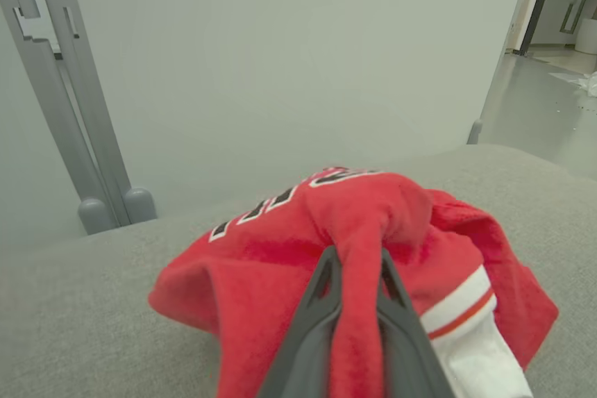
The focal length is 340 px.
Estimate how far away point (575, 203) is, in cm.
43.6
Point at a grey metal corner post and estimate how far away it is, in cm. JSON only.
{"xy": [44, 21], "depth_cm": 38.5}
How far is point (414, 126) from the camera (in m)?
0.869
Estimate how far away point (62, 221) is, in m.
0.510
